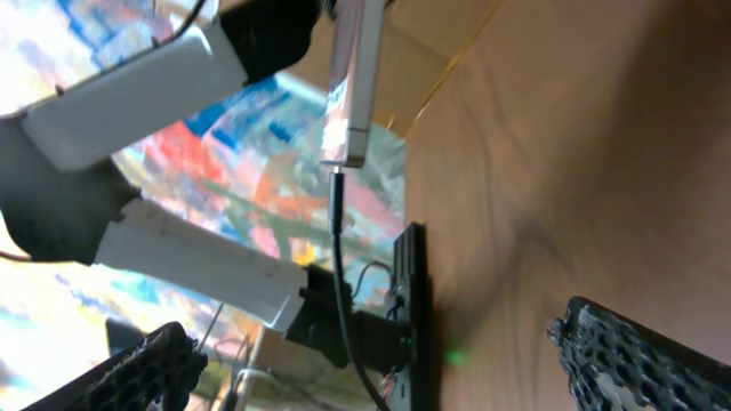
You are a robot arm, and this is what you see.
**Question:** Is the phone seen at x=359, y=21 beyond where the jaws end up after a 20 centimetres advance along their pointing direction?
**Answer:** no

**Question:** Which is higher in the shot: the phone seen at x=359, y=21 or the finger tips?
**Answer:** the phone seen at x=359, y=21

